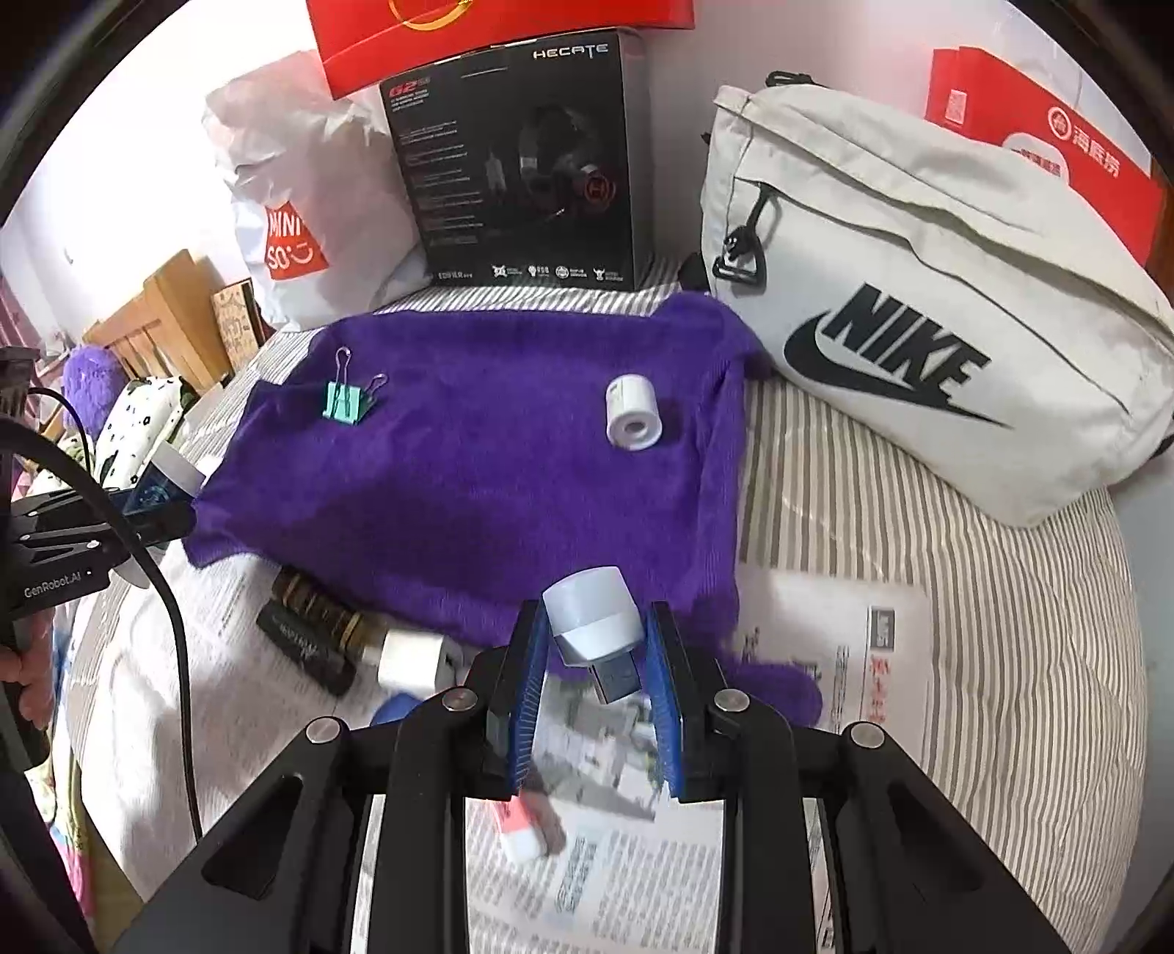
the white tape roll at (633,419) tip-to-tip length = 4 cm
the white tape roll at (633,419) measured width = 3 cm
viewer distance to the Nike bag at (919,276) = 17 cm
